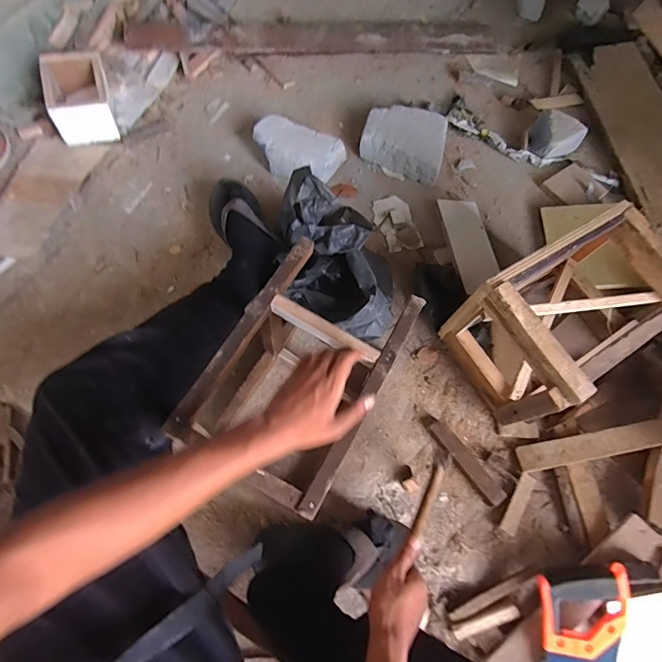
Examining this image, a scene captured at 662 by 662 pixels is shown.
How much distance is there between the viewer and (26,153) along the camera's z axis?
99.7 cm

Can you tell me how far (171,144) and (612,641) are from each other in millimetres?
1287

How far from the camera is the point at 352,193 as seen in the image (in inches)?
40.45

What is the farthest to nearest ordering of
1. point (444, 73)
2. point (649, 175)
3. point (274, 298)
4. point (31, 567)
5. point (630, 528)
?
point (444, 73), point (649, 175), point (630, 528), point (274, 298), point (31, 567)

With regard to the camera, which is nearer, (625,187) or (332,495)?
(332,495)

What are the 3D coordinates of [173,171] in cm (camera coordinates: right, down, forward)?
(-37.7, -37.9, 100.8)

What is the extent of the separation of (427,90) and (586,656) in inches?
50.85

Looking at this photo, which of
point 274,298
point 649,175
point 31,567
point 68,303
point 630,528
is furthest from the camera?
point 649,175

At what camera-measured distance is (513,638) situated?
26.26 inches

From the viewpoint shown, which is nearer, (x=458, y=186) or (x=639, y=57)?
(x=458, y=186)

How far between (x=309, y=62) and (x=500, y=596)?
1.349 meters

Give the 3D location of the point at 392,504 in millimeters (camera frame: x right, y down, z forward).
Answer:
(107, 303, 738)

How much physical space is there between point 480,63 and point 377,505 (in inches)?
49.90

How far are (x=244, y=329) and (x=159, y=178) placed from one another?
622 mm

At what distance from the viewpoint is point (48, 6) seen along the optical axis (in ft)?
3.549

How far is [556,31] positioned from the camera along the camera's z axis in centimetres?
132.2

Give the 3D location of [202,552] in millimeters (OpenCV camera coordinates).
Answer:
(-223, 386, 735)

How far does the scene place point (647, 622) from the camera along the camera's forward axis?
67.5cm

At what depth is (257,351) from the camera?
802mm

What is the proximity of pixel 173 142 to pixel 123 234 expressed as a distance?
28.9 centimetres

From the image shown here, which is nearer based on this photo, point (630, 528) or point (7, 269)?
point (630, 528)

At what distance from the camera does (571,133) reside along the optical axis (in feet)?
3.457

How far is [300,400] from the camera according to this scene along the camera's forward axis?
0.495 metres
